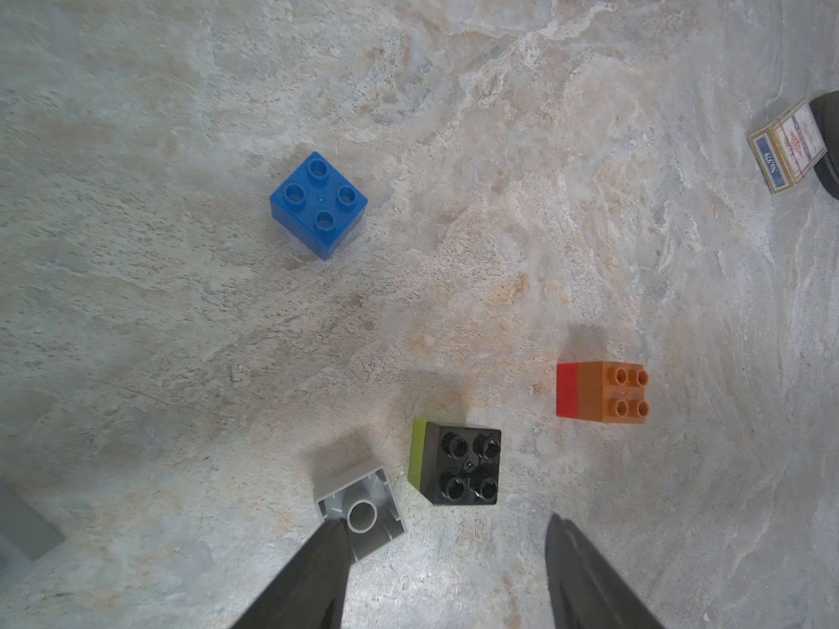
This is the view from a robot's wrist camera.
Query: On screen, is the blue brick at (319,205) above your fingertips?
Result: yes
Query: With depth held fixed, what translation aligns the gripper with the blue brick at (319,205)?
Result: 5.8 cm to the left and 6.4 cm up
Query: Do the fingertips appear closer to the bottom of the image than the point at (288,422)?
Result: yes
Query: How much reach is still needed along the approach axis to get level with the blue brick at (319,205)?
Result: 10.4 cm
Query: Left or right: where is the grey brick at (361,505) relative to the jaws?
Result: left
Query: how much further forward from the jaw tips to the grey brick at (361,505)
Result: 4.3 cm
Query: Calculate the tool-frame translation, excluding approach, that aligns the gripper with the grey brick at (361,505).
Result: 3.8 cm to the left and 4.4 cm down
